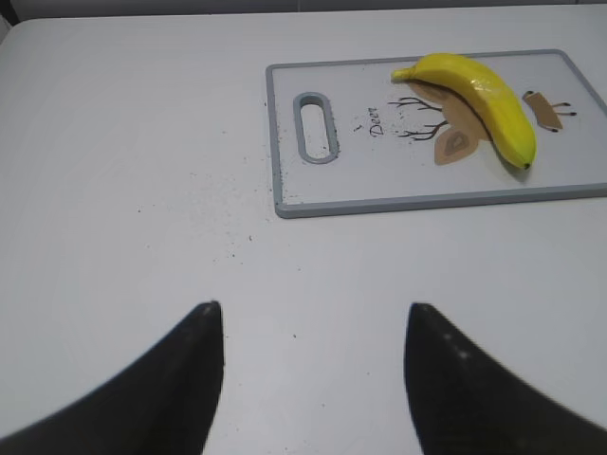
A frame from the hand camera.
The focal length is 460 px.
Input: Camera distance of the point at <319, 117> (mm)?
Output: Approx. 502 millimeters.
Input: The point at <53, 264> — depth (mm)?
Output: Approx. 396 millimeters.
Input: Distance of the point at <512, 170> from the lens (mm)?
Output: Approx. 440 millimeters.
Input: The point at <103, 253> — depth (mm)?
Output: Approx. 402 millimeters.
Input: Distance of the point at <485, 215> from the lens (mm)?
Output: Approx. 416 millimeters.
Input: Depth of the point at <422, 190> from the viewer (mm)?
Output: Approx. 430 millimeters.
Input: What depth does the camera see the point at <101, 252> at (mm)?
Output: Approx. 402 millimeters.
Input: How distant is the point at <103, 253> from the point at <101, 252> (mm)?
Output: Approx. 2 millimeters.
